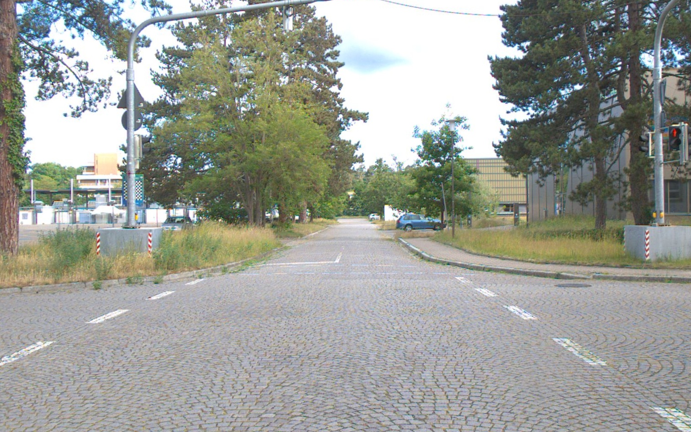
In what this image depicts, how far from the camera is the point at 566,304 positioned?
1189cm

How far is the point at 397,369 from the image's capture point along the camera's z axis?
704 centimetres

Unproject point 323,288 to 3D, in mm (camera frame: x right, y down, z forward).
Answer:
(-440, 1393, 14860)

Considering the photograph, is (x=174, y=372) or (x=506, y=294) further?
(x=506, y=294)

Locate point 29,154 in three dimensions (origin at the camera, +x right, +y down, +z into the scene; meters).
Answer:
(-8.45, -1.57, 19.69)

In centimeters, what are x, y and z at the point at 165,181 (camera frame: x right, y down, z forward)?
(-1378, -254, 5664)

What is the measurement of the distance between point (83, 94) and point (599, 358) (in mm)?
21856

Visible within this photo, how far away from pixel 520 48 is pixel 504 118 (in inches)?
133

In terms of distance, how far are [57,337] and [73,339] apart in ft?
1.55

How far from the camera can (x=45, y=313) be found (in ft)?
38.8

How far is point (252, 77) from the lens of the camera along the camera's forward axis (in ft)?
183

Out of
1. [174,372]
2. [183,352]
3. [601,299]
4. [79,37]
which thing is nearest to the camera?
[174,372]

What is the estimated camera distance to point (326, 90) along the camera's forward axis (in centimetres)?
6035

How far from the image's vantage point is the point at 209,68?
48.7m

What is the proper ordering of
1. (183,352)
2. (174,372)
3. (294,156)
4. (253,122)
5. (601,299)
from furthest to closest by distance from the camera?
1. (253,122)
2. (294,156)
3. (601,299)
4. (183,352)
5. (174,372)

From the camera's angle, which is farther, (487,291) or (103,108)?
(103,108)

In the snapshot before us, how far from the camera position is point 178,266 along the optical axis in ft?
60.3

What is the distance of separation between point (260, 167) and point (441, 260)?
25690 mm

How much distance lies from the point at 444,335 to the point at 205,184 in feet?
168

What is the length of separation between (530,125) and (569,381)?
3131cm

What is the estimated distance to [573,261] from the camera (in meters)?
20.9

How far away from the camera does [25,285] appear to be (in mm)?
15330

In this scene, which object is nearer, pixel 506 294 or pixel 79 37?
pixel 506 294
